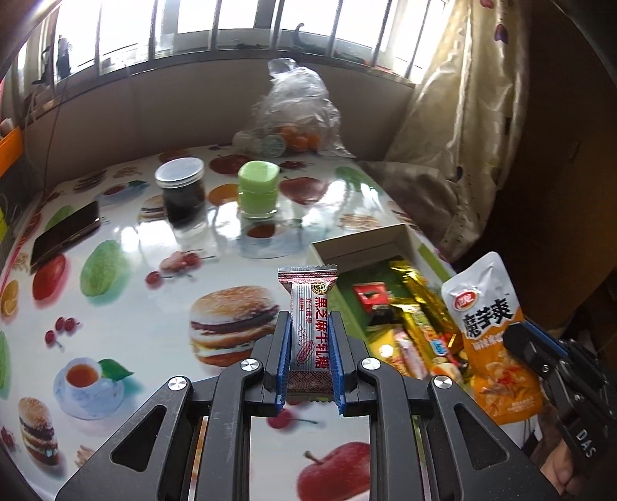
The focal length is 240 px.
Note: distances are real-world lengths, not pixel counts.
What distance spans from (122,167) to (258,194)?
35.8 centimetres

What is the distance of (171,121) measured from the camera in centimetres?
39.8

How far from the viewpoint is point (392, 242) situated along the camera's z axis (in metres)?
0.313

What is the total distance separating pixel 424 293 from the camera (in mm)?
241

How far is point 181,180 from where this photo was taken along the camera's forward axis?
26.0cm

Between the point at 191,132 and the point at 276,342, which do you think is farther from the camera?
the point at 191,132

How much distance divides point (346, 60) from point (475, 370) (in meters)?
0.663

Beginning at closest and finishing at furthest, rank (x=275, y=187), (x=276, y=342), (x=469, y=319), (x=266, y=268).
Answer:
(x=276, y=342) < (x=469, y=319) < (x=266, y=268) < (x=275, y=187)

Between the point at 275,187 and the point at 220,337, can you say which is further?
the point at 275,187

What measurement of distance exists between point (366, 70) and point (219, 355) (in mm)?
695

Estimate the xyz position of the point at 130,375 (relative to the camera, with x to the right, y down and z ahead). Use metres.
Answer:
(-0.162, 0.107, 0.154)

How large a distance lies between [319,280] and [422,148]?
689mm

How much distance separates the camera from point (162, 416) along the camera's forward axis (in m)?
0.052

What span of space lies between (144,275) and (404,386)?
27.1 centimetres

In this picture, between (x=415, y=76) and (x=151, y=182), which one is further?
(x=415, y=76)

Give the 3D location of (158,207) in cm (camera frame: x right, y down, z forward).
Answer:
(-22.2, -7.8, 30.0)

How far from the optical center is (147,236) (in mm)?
262

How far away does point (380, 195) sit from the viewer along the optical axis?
0.399 meters

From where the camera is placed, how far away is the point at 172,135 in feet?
1.381

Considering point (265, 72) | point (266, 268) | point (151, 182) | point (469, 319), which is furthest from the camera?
point (265, 72)

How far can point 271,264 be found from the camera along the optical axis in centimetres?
26.6

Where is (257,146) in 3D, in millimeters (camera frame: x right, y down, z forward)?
(-98, -222, 425)

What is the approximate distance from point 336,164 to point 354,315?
33.2cm
